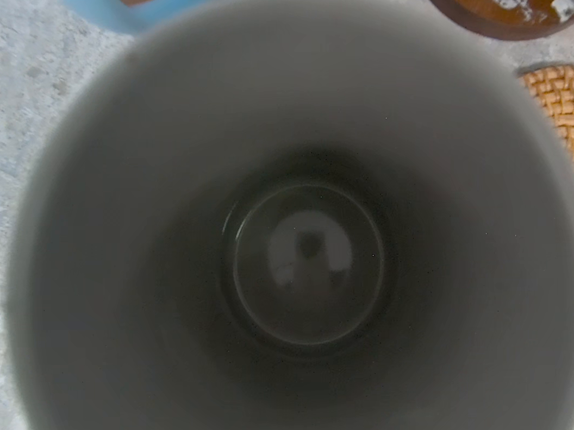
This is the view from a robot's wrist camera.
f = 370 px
What's the z-distance of pixel 1,198 from the camera (cm)? -> 18.0 cm
How far off is pixel 69,20 from whoever took this picture (cm)? -> 18.3 cm
Distance, pixel 69,20 to pixel 403,429 (cm)? -> 20.6 cm
distance camera pixel 5,12
Use cm. -> 18.5 cm
Pixel 5,12 and pixel 1,198: distance (cm)? -> 7.8 cm
Tell me which of pixel 13,38 and pixel 403,429 is more distant from the lens. -> pixel 13,38
Depth reading at pixel 31,146 (cm)? -> 18.1 cm
